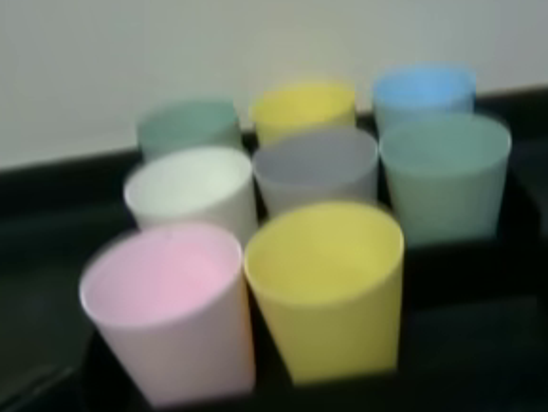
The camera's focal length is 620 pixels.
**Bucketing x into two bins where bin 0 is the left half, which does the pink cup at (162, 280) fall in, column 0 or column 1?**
column 0

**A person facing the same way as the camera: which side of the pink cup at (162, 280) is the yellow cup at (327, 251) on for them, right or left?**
right

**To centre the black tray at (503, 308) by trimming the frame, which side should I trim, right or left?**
left

